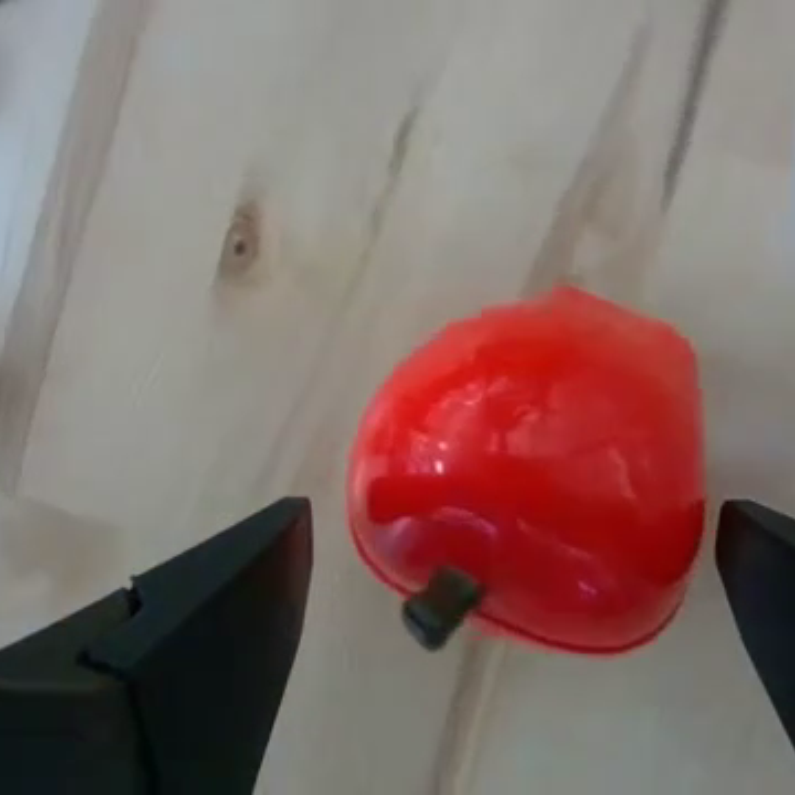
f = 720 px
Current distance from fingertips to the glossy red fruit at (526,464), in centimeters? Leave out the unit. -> 1.7
